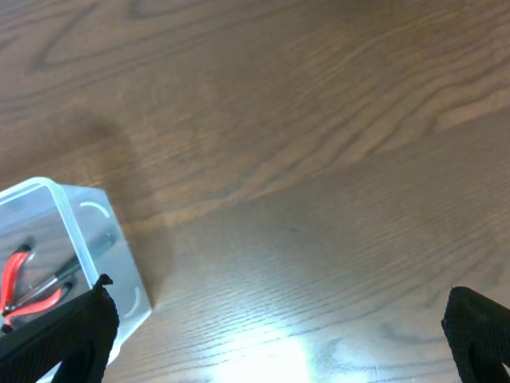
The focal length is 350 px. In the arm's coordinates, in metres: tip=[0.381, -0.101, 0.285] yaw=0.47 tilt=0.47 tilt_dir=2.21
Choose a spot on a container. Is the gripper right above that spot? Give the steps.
Container: pixel (45, 213)
Spot straight below the gripper: (301, 229)
Gap right in the picture ≈ -0.311 m
Gap up in the picture ≈ 0.015 m
Picture right, in the arm's axes = (cos(yaw), sin(yaw)) = (cos(0.47), sin(0.47)) = (0.892, 0.453)
Picture up, in the arm's axes = (-sin(yaw), cos(yaw)) = (-0.453, 0.892)
Move = gap right × picture right + gap up × picture up = -0.311 × (0.892, 0.453) + 0.015 × (-0.453, 0.892) = (-0.284, -0.128) m
Goal = tip + move = (0.381, -0.101) + (-0.284, -0.128) = (0.097, -0.229) m
Distance to move = √((-0.284)² + (-0.128)²) = 0.312 m
Lined up (within 0.02 m)? 0.312 ≥ 0.02, so no
